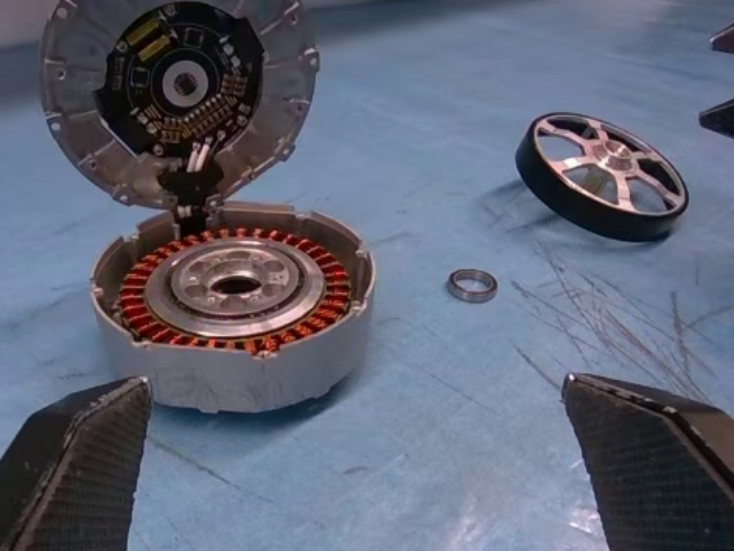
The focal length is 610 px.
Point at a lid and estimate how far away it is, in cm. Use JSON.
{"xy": [164, 61], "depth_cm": 19.8}
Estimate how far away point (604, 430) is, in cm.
9.2
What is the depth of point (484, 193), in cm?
30.4
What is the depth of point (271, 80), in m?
0.212
